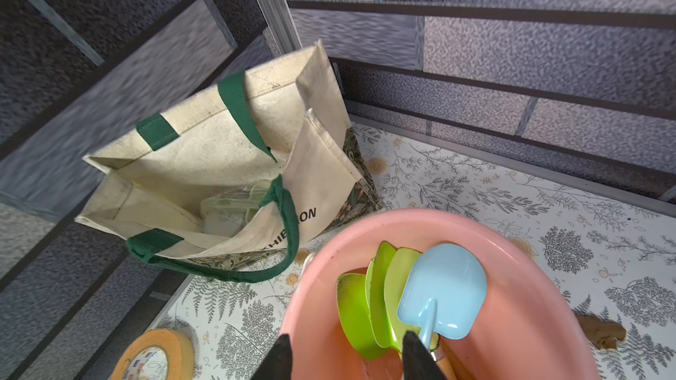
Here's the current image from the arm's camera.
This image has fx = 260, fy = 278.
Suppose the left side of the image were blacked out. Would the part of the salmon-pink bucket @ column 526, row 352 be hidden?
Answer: no
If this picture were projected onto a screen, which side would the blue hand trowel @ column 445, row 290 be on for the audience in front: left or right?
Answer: right
